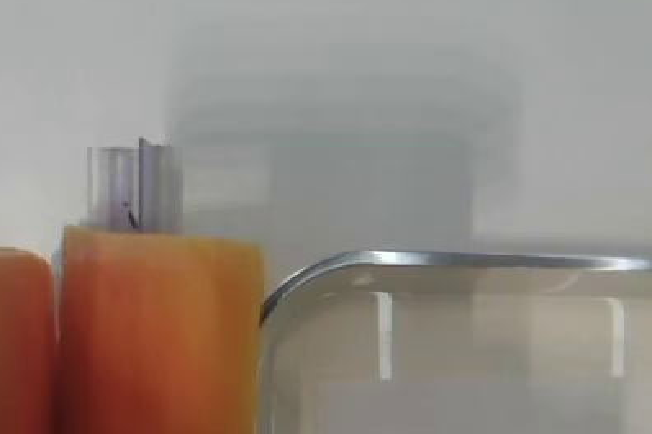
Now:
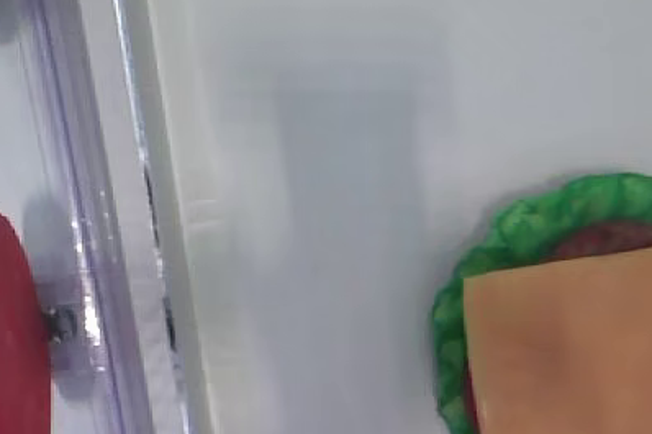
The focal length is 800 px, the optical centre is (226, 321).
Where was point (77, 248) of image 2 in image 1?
out of view
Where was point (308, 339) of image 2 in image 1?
out of view
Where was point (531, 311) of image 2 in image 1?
out of view
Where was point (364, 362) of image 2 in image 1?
out of view
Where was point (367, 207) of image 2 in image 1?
out of view
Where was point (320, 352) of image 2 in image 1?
out of view
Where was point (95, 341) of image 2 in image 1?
out of view
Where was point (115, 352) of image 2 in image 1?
out of view
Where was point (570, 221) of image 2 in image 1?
out of view
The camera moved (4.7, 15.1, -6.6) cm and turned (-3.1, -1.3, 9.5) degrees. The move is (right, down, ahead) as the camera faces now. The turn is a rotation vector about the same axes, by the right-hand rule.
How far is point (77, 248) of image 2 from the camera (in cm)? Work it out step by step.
Match in image 1: out of view, so can't triangulate
Estimated depth ≈ 29.1 cm
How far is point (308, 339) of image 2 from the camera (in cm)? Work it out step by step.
Match in image 1: out of view, so can't triangulate
Estimated depth ≈ 30.3 cm
